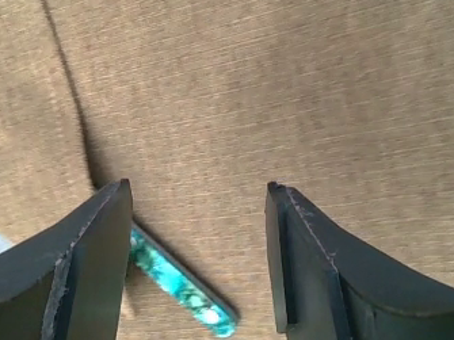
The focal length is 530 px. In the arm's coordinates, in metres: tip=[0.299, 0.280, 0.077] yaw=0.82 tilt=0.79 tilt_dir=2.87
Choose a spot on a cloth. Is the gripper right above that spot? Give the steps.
Cloth: pixel (372, 11)
Going straight down, the gripper lands at: (266, 156)
Offset right in the picture: about 0.035 m
Offset up in the picture: about 0.053 m
Picture right, in the arm's axes = (cos(yaw), sin(yaw)) = (cos(0.82), sin(0.82)) = (0.682, 0.731)
Picture up, in the arm's axes = (-sin(yaw), cos(yaw)) = (-0.731, 0.682)
Move = offset right * picture right + offset up * picture up = 0.035 * (0.682, 0.731) + 0.053 * (-0.731, 0.682) = (-0.015, 0.062) m
Goal = tip + move = (0.299, 0.280) + (-0.015, 0.062) = (0.284, 0.342) m
Length of the move = sqrt((-0.015)^2 + 0.062^2) = 0.064 m
Lined up (within 0.02 m)? 0.064 >= 0.02, so no
